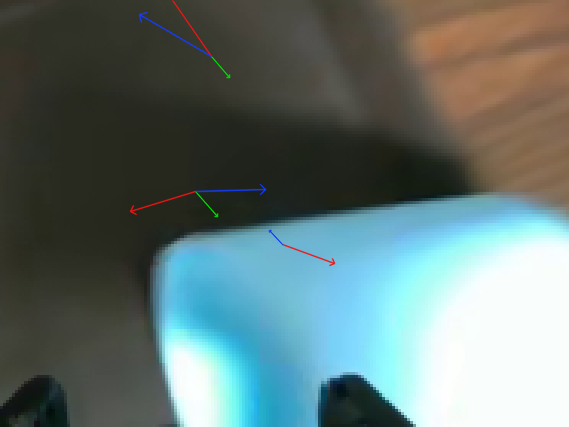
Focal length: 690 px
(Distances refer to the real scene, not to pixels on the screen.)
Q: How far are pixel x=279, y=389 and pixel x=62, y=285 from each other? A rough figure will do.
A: 10 centimetres
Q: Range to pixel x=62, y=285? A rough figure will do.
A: 19 centimetres
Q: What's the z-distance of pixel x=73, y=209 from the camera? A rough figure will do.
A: 19 centimetres
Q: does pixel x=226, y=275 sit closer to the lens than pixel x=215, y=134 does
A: Yes
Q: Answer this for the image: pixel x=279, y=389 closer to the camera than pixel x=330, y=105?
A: Yes
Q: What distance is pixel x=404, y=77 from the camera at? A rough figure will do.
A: 21 centimetres
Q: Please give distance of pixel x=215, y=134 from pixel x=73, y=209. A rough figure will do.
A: 5 centimetres
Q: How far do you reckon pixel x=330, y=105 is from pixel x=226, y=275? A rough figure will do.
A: 10 centimetres
